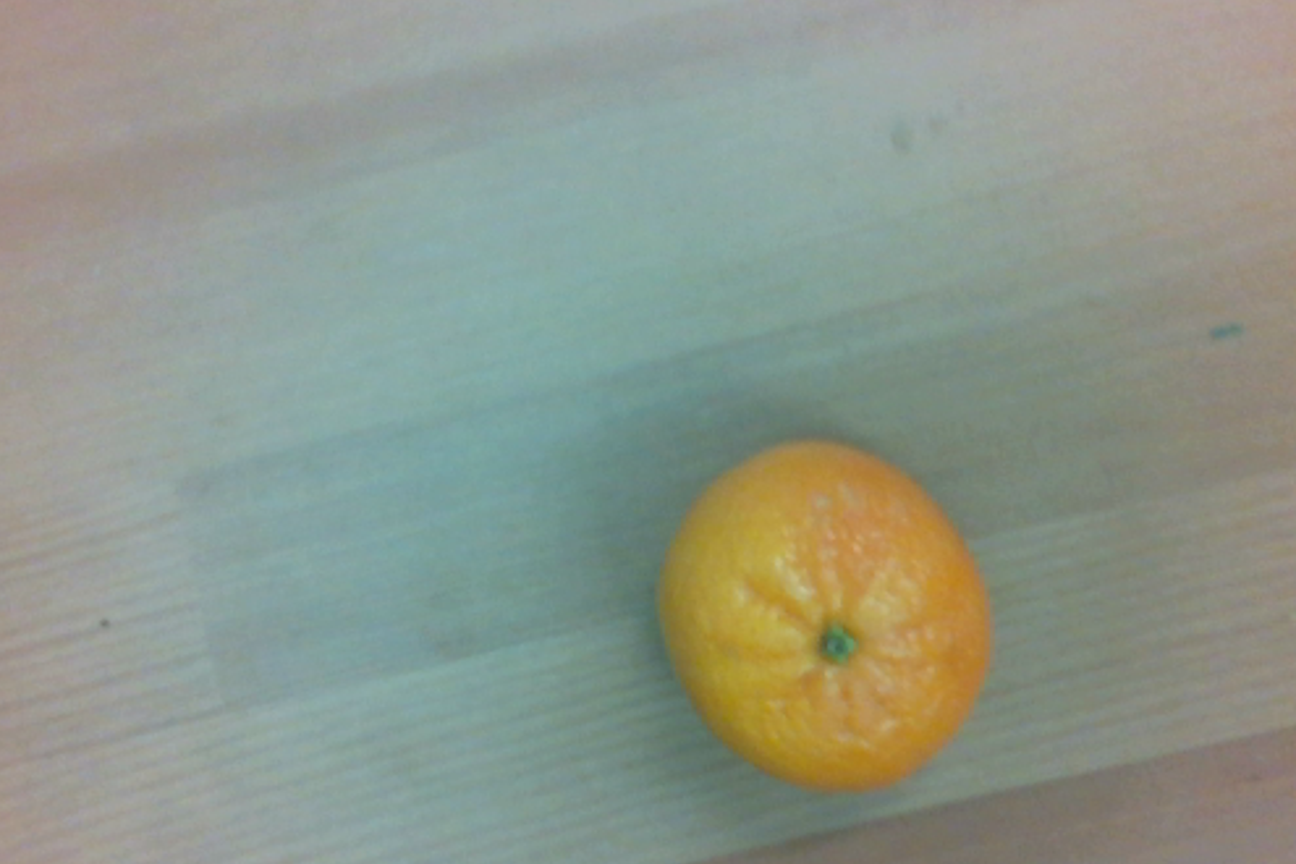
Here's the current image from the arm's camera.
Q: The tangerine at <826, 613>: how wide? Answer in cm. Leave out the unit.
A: 4.9
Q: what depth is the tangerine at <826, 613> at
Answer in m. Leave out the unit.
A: 0.218
